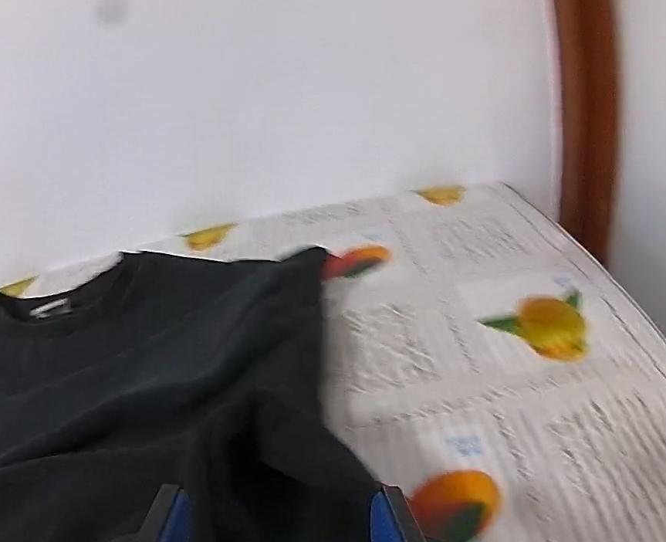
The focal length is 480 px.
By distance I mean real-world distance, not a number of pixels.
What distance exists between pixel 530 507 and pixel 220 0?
461 mm

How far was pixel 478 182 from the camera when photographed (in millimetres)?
514

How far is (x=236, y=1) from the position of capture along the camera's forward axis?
15.56 inches

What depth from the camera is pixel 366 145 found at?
1.582 feet

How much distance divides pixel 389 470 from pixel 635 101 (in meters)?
0.442

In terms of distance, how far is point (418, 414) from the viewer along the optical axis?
0.247 metres

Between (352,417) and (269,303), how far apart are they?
99 mm

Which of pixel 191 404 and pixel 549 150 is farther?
pixel 549 150

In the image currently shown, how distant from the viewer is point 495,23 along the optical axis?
0.433 meters

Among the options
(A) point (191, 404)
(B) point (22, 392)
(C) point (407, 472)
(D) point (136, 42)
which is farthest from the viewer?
(D) point (136, 42)

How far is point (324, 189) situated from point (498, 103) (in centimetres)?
21.4

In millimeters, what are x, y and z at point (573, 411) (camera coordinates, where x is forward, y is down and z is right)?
(233, 70, 136)

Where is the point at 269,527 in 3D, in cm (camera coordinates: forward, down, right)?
(17.4, 10.5, -2.5)

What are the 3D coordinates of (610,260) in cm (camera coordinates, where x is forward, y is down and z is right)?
(50.5, -3.0, 33.3)

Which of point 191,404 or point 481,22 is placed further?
point 481,22

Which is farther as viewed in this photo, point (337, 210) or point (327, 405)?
point (337, 210)

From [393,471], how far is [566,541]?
93 millimetres

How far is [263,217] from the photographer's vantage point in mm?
498

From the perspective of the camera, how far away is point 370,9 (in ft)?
1.365

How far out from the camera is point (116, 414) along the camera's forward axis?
0.796 ft

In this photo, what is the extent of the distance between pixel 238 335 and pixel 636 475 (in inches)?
9.53

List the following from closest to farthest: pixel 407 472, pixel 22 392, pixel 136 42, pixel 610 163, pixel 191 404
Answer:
pixel 407 472
pixel 191 404
pixel 22 392
pixel 136 42
pixel 610 163

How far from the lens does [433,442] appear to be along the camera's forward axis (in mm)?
229
